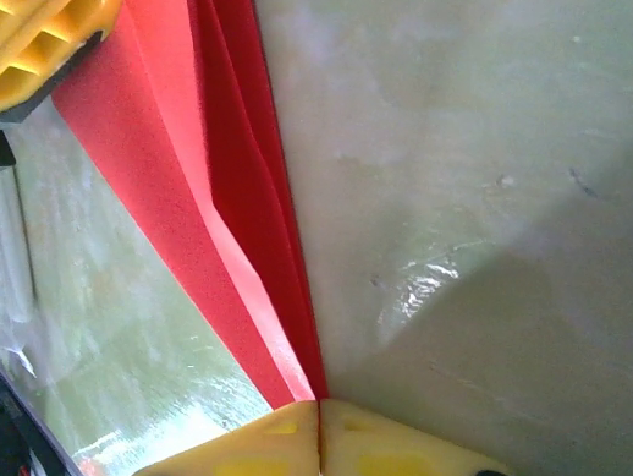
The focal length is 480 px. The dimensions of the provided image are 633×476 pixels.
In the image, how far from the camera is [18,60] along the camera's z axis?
100 mm

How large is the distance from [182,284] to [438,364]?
0.073 metres

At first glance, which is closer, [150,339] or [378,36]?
[378,36]

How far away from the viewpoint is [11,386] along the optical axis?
0.385 meters

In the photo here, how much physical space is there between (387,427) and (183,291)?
0.069 meters

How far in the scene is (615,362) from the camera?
0.178ft

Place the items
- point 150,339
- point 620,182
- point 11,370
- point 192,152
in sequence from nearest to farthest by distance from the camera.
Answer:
1. point 620,182
2. point 192,152
3. point 150,339
4. point 11,370

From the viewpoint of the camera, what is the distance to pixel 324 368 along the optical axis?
0.301 ft

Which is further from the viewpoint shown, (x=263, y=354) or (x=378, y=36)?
(x=263, y=354)

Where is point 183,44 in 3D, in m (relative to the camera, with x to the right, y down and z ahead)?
(-0.025, -0.037, 0.090)

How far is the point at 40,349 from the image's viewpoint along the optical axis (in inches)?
10.55

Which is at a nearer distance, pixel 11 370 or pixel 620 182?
pixel 620 182

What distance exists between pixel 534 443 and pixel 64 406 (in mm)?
273

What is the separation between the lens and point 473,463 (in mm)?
66

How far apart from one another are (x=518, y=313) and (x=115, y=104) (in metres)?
0.106

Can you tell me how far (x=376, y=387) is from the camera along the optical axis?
8.3cm

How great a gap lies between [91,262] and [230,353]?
85 millimetres

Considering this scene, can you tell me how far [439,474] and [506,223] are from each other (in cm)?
3.5

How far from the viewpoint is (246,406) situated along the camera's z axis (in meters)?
0.117

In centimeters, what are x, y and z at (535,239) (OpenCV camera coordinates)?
(2.7, 0.0, 5.7)

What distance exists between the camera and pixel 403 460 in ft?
0.228

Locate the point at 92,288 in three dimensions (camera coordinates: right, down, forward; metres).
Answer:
(-0.084, 0.019, 0.178)

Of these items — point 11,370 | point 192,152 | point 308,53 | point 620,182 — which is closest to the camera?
point 620,182
